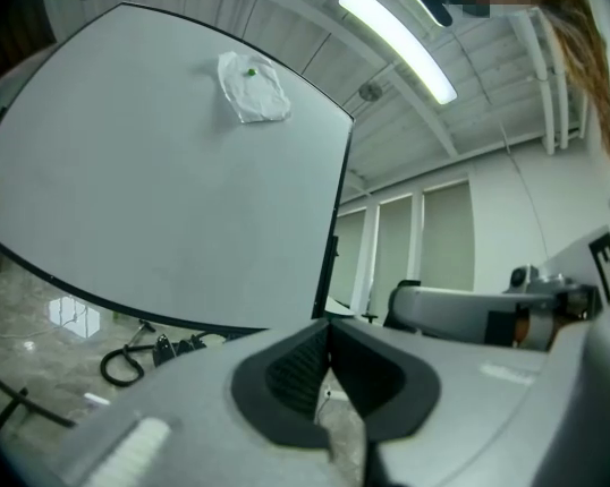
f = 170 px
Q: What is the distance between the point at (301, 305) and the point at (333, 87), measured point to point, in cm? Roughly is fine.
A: 190
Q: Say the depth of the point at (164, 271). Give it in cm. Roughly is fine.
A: 30
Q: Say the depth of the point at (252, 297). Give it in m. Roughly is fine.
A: 0.40
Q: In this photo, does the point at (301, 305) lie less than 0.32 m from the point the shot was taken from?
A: No.
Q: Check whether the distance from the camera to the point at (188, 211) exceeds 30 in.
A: No.
